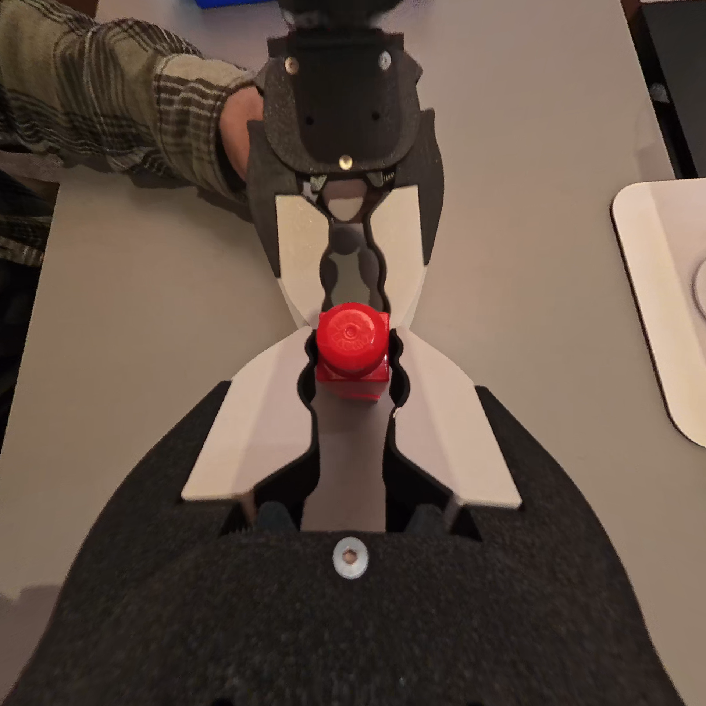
is the point at 587,86 further away than 30 in from cam
A: Yes
B: No
B
is the point at 500,618 further away than 0.7 in from cam
A: Yes
B: No
A
is the point at 181,525 further away than 0.92 in from cam
A: Yes
B: No
A
is the point at 566,268 further away than 5 in from cam
A: No
B: Yes
B
is the point at 523,468 further away than 1.2 in from cam
A: Yes
B: No
A
